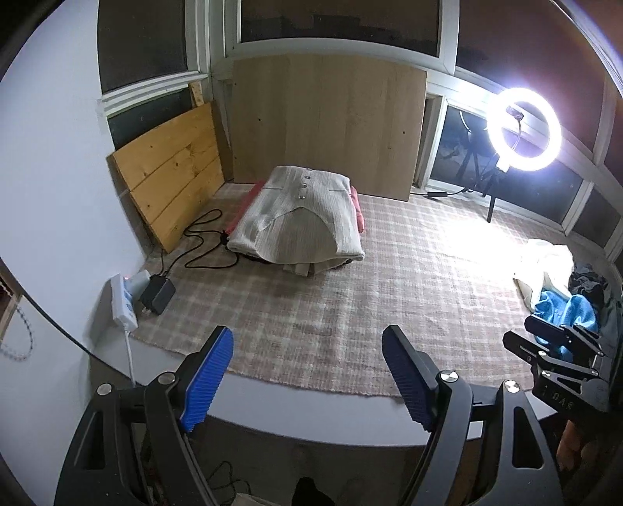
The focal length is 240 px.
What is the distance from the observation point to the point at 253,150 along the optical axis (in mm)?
613

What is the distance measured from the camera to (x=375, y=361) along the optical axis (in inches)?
12.67

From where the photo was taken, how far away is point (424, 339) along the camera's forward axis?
343mm

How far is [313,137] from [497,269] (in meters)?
0.580

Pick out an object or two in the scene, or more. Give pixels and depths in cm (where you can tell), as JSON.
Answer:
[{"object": "ring light", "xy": [522, 132]}, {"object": "checked rug", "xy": [389, 296], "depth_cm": 40.3}, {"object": "power strip", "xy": [125, 300], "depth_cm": 32.4}, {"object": "folded cream knit cardigan", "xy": [300, 218], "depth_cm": 43.9}]

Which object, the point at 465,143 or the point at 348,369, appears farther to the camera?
the point at 465,143

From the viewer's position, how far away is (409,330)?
355 mm

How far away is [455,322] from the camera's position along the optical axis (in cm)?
36.1

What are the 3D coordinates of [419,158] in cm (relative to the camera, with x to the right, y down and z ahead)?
(34.9, -32.6, 63.7)

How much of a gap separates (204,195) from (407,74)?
0.629 meters

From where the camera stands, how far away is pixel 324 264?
0.423 m

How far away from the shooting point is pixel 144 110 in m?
0.370

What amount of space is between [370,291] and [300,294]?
12.2cm

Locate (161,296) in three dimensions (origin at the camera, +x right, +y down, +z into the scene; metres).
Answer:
(-0.258, 0.059, 0.362)

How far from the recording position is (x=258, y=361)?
320mm

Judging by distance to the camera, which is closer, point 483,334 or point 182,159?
point 483,334

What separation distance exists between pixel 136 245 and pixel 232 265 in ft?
0.755

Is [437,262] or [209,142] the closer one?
[437,262]
